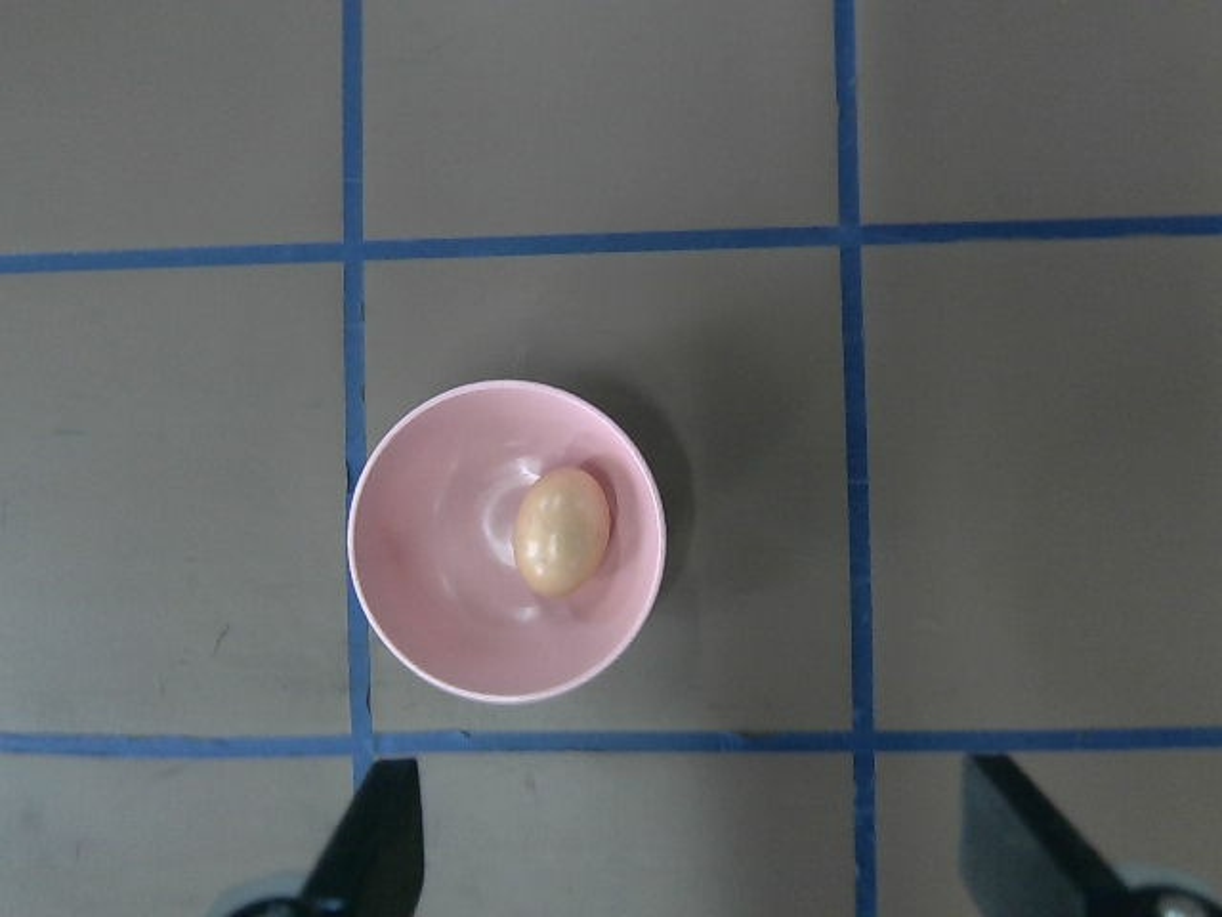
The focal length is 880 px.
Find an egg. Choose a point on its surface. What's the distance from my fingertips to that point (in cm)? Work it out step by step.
Where the fingertips would meet: pixel (684, 778), depth ≈ 16.0 cm
Egg: pixel (562, 530), depth ≈ 39.1 cm
Ahead = object depth - fingertip depth = 39.1 - 16.0 = 23.1 cm
Right of the fingertips ≈ -3.7 cm
Down from the fingertips ≈ -2.6 cm
Total distance = sqrt(ahead^2 + right^2 + down^2) = sqrt(23.1^2 + (-3.7)^2 + (-2.6)^2) = 23.5 cm
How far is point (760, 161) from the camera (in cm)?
42.2
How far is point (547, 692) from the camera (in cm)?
37.0
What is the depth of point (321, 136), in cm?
43.5
